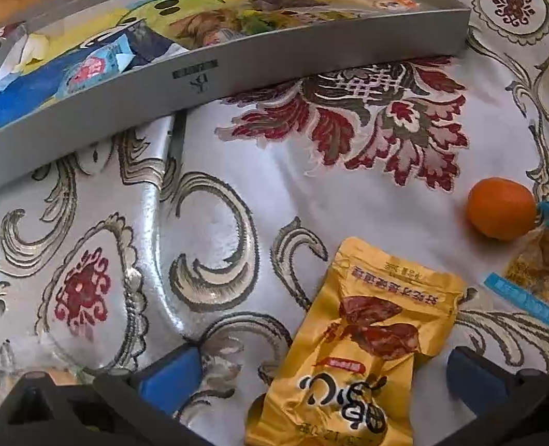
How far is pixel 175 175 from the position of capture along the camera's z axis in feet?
0.600

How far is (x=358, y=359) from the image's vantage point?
14.0 centimetres

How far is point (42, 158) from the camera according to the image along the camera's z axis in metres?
0.191

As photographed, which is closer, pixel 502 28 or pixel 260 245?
pixel 260 245

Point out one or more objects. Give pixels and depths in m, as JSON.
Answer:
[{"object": "floral cloth", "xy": [374, 188], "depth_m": 0.183}, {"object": "yellow snack packet", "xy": [359, 354], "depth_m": 0.141}, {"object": "grey tray", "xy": [219, 74], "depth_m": 0.194}]

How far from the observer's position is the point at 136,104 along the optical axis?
191mm

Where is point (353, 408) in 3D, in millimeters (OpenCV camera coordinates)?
(28, 68, 128)

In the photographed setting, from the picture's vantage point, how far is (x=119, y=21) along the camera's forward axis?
1.074 ft

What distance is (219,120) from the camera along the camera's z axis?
0.197 metres

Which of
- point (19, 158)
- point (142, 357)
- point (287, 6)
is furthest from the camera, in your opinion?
point (287, 6)

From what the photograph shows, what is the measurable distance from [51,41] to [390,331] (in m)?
0.408

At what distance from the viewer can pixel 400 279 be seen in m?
0.162

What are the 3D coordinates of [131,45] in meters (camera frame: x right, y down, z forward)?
(-0.106, -0.129, 0.244)

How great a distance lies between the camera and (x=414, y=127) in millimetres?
193

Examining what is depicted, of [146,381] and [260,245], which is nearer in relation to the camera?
[146,381]

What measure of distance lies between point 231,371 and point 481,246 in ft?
0.442

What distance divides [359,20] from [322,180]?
0.098 m
